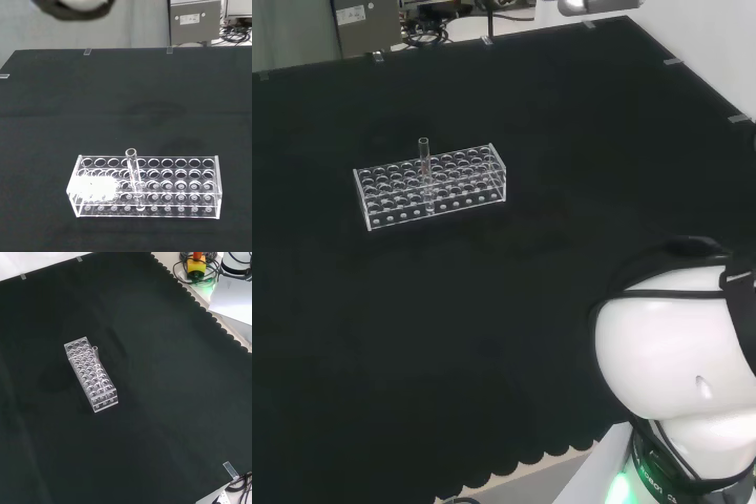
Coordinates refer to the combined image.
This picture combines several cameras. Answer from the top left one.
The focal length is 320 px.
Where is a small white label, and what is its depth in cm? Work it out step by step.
Location: (187, 18)
Edges: (179, 20), (199, 18)
Apparent size = sqrt((199 - 179)**2 + (20 - 18)**2) = 20 px
True size ~ 13.4 cm
Depth = focal length * true size / apparent size = 320 * 13.4 / 20 = 214.4 cm
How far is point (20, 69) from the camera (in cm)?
94.6
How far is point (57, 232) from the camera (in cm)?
54.5
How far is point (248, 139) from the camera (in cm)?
69.7
